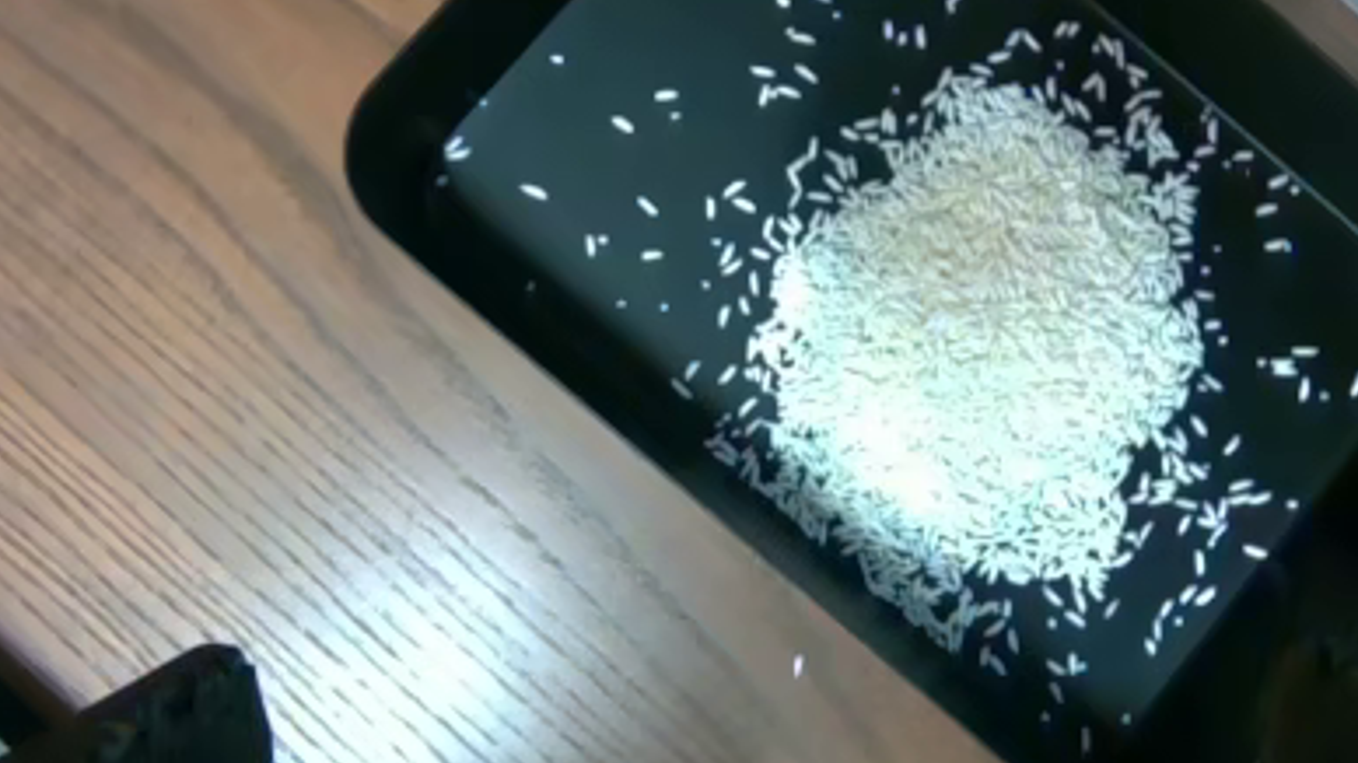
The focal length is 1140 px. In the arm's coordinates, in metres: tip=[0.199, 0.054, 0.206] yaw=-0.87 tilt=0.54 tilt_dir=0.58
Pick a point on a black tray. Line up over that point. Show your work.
Black tray: at (544, 124)
Going straight down, the gripper lands at: (704, 487)
Error right in the image ~ -0.044 m
Error up in the image ~ 0.098 m
Image right, in the arm's axes = (cos(yaw), sin(yaw)) = (cos(-0.87), sin(-0.87)) = (0.645, -0.764)
Image up, in the arm's axes = (-sin(yaw), cos(yaw)) = (0.764, 0.645)
Move = error right * image right + error up * image up = -0.044 * (0.645, -0.764) + 0.098 * (0.764, 0.645) = (0.046, 0.097) m
Target = tip + move = (0.199, 0.054) + (0.046, 0.097) = (0.245, 0.151) m
Length of the move = sqrt(0.046**2 + 0.097**2) = 0.107 m
Already lined up (within 0.02 m)? 0.107 >= 0.02, so no
